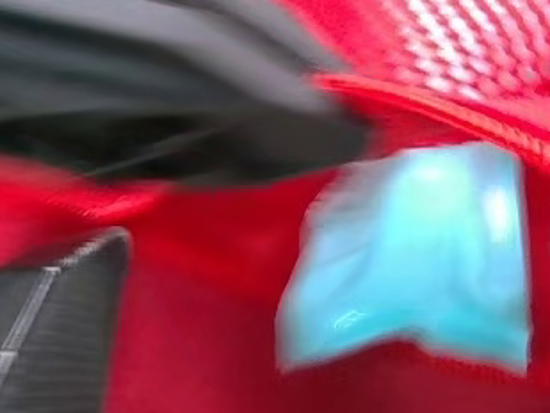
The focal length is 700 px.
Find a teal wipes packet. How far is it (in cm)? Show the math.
Location: (415, 244)
Edges: (300, 254), (525, 257)
Size in pixels = √((525 − 300)² + (257 − 254)²) = 225 px
Actual size ≈ 3.9 cm
Depth = focal length × actual size / size in pixels = 700 × 3.9 / 225 = 12.1 cm
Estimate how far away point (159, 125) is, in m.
0.092
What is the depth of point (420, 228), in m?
0.119
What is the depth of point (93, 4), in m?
0.088
